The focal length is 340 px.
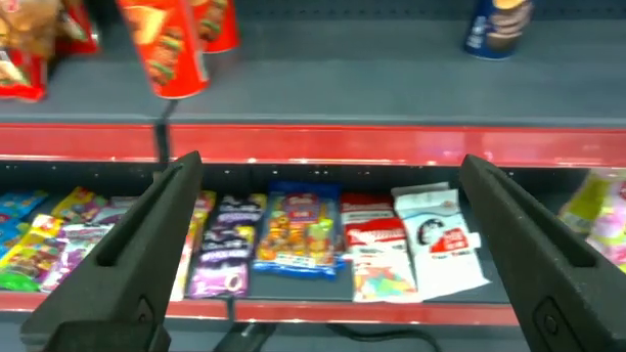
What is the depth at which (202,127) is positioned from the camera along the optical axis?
0.341m

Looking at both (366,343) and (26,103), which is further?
(366,343)

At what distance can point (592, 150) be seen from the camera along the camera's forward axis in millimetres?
338

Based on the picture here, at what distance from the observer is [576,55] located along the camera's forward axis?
0.456 m

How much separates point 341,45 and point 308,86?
12.9cm

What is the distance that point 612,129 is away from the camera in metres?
0.336

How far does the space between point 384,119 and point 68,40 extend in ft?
1.500

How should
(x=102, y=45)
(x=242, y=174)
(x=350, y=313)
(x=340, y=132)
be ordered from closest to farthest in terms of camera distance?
(x=340, y=132) < (x=102, y=45) < (x=350, y=313) < (x=242, y=174)

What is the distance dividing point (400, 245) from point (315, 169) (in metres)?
0.257

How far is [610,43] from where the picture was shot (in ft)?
1.596

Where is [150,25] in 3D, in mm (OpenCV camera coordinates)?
(-159, -148, 327)

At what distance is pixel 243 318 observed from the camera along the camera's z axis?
64.7 centimetres

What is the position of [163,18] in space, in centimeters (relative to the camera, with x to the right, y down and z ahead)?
(-14.5, -15.2, 32.5)

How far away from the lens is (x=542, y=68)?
0.426 meters

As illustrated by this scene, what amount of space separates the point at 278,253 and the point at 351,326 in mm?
450

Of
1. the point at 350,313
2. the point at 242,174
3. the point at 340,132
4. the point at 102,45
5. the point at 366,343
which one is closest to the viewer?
the point at 340,132

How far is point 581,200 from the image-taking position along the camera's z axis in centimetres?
69.1

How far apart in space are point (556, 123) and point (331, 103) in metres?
0.226

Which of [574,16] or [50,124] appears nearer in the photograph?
[50,124]

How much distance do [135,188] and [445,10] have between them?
79.7 cm

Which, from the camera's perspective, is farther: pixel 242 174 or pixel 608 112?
pixel 242 174

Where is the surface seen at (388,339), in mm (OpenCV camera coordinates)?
(214, 464, 951)

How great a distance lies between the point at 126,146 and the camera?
351 millimetres
